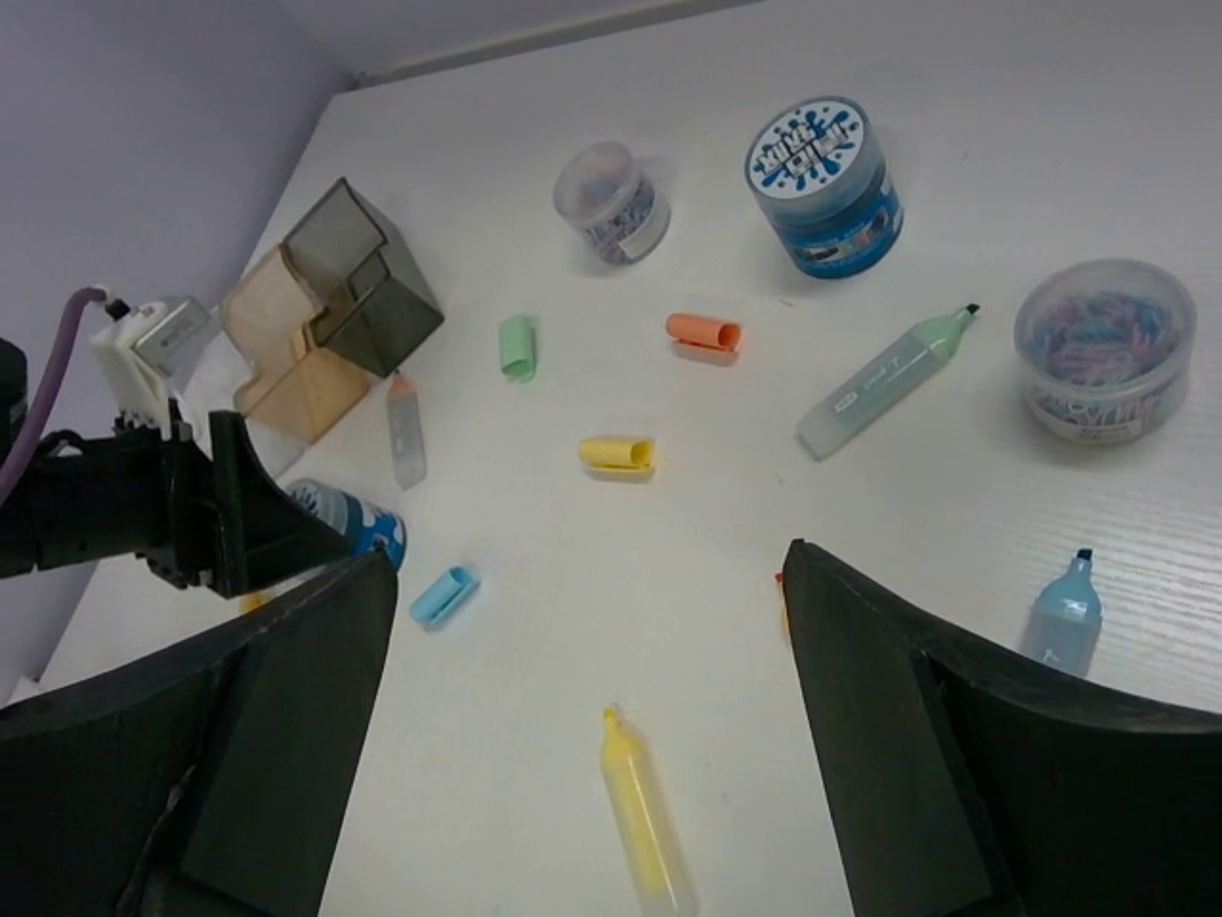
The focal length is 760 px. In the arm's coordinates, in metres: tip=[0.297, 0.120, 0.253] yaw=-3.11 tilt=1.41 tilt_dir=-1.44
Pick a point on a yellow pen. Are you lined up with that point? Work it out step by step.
Yellow pen: pixel (663, 887)
Spot straight below the gripper: (880, 732)
Gap right in the image ≈ -0.108 m
Gap up in the image ≈ -0.058 m
Image right, in the arm's axes = (cos(yaw), sin(yaw)) = (cos(-3.11), sin(-3.11)) = (-1.000, -0.032)
Image up, in the arm's axes = (-sin(yaw), cos(yaw)) = (0.032, -1.000)
Move = gap right · image right + gap up · image up = -0.108 · (-1.000, -0.032) + (-0.058) · (0.032, -1.000) = (0.106, 0.061) m
Target = tip + move = (0.297, 0.120) + (0.106, 0.061) = (0.403, 0.181) m
Length of the move = √(0.106² + 0.061²) = 0.122 m
Lined up (within 0.02 m)? 0.122 ≥ 0.02, so no
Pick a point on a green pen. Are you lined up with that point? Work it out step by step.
Green pen: pixel (927, 348)
Spot straight below the gripper: (880, 732)
Gap right in the image ≈ 0.057 m
Gap up in the image ≈ 0.167 m
Image right, in the arm's axes = (cos(yaw), sin(yaw)) = (cos(-3.11), sin(-3.11)) = (-1.000, -0.032)
Image up, in the arm's axes = (-sin(yaw), cos(yaw)) = (0.032, -1.000)
Move = gap right · image right + gap up · image up = 0.057 · (-1.000, -0.032) + 0.167 · (0.032, -1.000) = (-0.052, -0.169) m
Target = tip + move = (0.297, 0.120) + (-0.052, -0.169) = (0.245, -0.049) m
Length of the move = √((-0.052)² + (-0.169)²) = 0.177 m
Lined up (within 0.02 m)? 0.177 ≥ 0.02, so no
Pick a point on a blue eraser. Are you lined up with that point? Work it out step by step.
Blue eraser: pixel (455, 583)
Spot straight below the gripper: (880, 732)
Gap right in the image ≈ -0.232 m
Gap up in the image ≈ 0.106 m
Image right, in the arm's axes = (cos(yaw), sin(yaw)) = (cos(-3.11), sin(-3.11)) = (-1.000, -0.032)
Image up, in the arm's axes = (-sin(yaw), cos(yaw)) = (0.032, -1.000)
Move = gap right · image right + gap up · image up = -0.232 · (-1.000, -0.032) + 0.106 · (0.032, -1.000) = (0.235, -0.099) m
Target = tip + move = (0.297, 0.120) + (0.235, -0.099) = (0.532, 0.021) m
Length of the move = √(0.235² + (-0.099)²) = 0.255 m
Lined up (within 0.02 m)? 0.255 ≥ 0.02, so no
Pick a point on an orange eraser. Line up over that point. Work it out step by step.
Orange eraser: pixel (707, 333)
Spot straight below the gripper: (880, 732)
Gap right in the image ≈ -0.050 m
Gap up in the image ≈ 0.215 m
Image right, in the arm's axes = (cos(yaw), sin(yaw)) = (cos(-3.11), sin(-3.11)) = (-1.000, -0.032)
Image up, in the arm's axes = (-sin(yaw), cos(yaw)) = (0.032, -1.000)
Move = gap right · image right + gap up · image up = -0.050 · (-1.000, -0.032) + 0.215 · (0.032, -1.000) = (0.057, -0.213) m
Target = tip + move = (0.297, 0.120) + (0.057, -0.213) = (0.354, -0.093) m
Length of the move = √(0.057² + (-0.213)²) = 0.220 m
Lined up before the move (within 0.02 m)? 0.220 ≥ 0.02, so no
